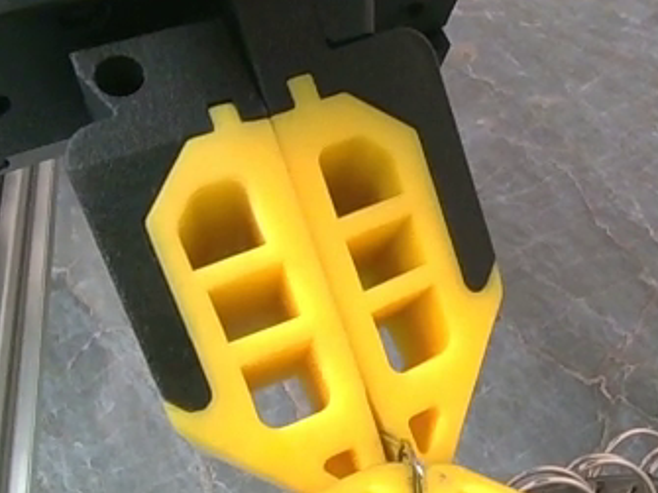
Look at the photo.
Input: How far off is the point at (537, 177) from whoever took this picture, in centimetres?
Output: 42.5 cm
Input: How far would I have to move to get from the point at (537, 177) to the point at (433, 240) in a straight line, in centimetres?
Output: 33.4 cm
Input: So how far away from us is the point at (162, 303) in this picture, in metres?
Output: 0.101 m
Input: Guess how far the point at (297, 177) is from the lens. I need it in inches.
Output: 4.1 in
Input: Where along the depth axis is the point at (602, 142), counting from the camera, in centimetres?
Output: 43.9 cm
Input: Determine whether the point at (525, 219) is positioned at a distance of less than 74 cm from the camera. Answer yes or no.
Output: Yes
